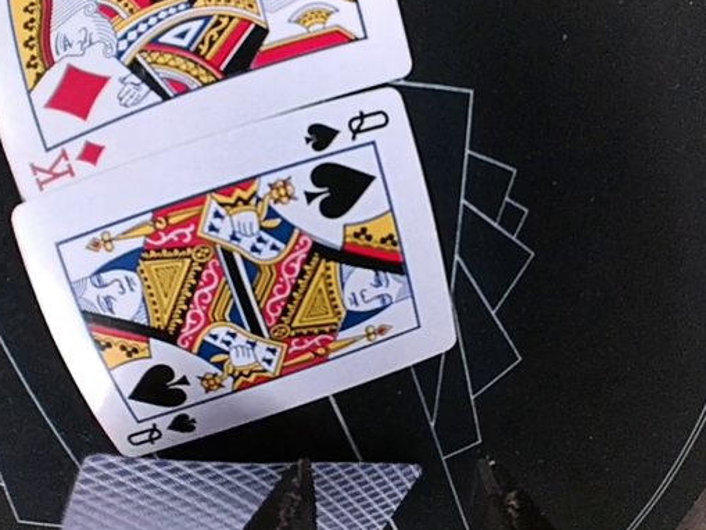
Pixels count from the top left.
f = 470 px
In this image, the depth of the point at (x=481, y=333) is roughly 11.2 cm.
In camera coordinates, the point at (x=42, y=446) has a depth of 9.3 cm.
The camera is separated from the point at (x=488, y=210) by 10.4 cm.
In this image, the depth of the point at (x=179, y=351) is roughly 9.3 cm.
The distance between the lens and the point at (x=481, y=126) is 9.8 cm.
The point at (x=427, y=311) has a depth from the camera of 10.5 cm.
